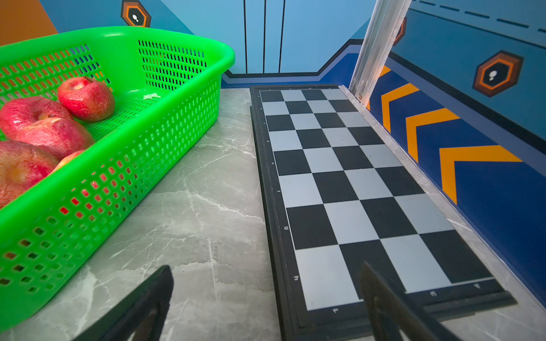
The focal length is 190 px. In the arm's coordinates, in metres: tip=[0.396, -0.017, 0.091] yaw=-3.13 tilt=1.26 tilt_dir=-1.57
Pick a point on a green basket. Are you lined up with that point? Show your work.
Green basket: pixel (61, 219)
Where the gripper would land if lowered vertically: (264, 313)
Gap right in the image ~ -0.137 m
Gap up in the image ~ 0.033 m
Image right, in the arm's axes = (cos(yaw), sin(yaw)) = (cos(-3.13), sin(-3.13)) = (-1.000, -0.012)
Image up, in the arm's axes = (-sin(yaw), cos(yaw)) = (0.012, -1.000)
Move = gap right * image right + gap up * image up = -0.137 * (-1.000, -0.012) + 0.033 * (0.012, -1.000) = (0.137, -0.031) m
Target = tip + move = (0.396, -0.017) + (0.137, -0.031) = (0.533, -0.048) m
Length of the move = sqrt(0.137**2 + (-0.031)**2) = 0.140 m
Lined up (within 0.02 m)? 0.140 >= 0.02, so no
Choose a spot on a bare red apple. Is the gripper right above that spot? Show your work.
Bare red apple: pixel (61, 136)
Where the gripper would land if lowered vertically: (264, 313)
Gap right in the image ~ -0.216 m
Gap up in the image ~ 0.127 m
Image right, in the arm's axes = (cos(yaw), sin(yaw)) = (cos(-3.13), sin(-3.13)) = (-1.000, -0.012)
Image up, in the arm's axes = (-sin(yaw), cos(yaw)) = (0.012, -1.000)
Move = gap right * image right + gap up * image up = -0.216 * (-1.000, -0.012) + 0.127 * (0.012, -1.000) = (0.218, -0.124) m
Target = tip + move = (0.396, -0.017) + (0.218, -0.124) = (0.614, -0.141) m
Length of the move = sqrt(0.218**2 + (-0.124)**2) = 0.251 m
Lined up (within 0.02 m)? 0.251 >= 0.02, so no
